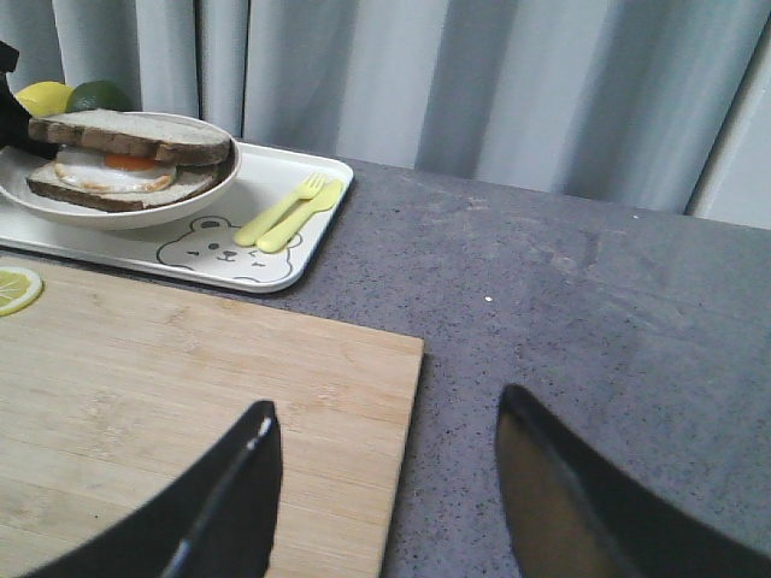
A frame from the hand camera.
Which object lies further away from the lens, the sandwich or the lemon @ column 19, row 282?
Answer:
the sandwich
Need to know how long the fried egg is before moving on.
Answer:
9.4 centimetres
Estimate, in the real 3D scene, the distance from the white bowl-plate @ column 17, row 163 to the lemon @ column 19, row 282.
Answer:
14.1 centimetres
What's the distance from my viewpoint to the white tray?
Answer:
51.3 centimetres
